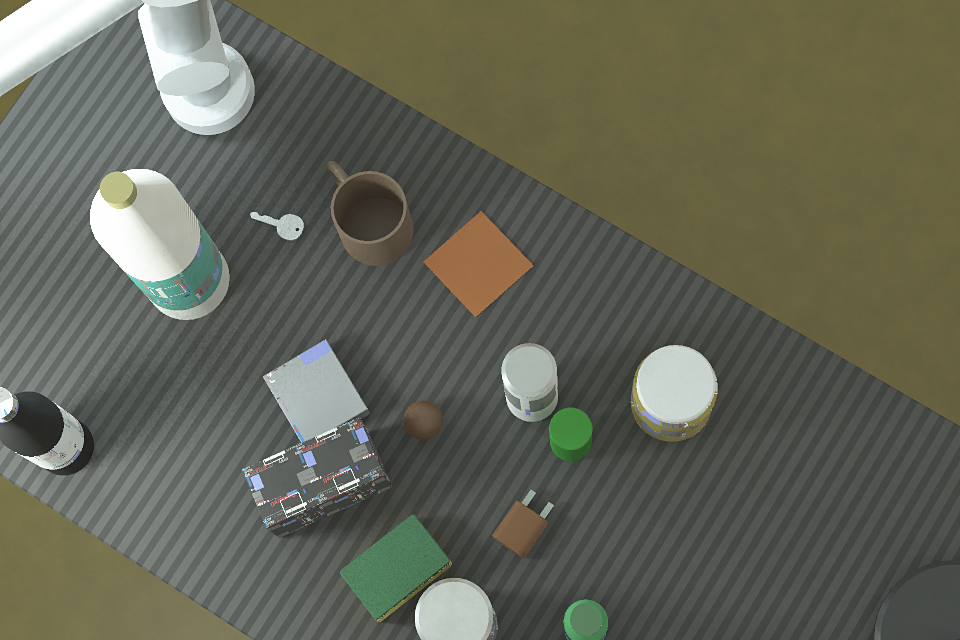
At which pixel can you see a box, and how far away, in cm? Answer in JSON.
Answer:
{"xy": [317, 478], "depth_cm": 178.1}

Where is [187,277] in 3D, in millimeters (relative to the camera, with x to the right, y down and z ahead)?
(-286, -42, 1784)

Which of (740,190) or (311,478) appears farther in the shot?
(740,190)

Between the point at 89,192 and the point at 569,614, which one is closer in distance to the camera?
the point at 569,614

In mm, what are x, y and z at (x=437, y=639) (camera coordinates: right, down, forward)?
(-40, 299, 1709)

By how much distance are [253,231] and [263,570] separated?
358 mm

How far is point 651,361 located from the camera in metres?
1.774

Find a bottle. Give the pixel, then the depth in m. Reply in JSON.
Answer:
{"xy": [159, 243], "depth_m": 1.679}

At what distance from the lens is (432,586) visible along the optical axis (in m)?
1.723

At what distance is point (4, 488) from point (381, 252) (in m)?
1.189

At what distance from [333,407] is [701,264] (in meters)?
1.128

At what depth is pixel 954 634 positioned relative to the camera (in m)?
1.776

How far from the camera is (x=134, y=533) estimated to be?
1858 millimetres

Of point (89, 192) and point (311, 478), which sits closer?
point (311, 478)

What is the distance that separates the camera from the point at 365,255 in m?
1.878

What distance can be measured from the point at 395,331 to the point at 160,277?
268 mm

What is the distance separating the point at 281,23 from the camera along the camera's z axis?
2983 mm

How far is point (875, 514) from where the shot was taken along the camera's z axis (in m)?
1.826

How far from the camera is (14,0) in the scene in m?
3.016
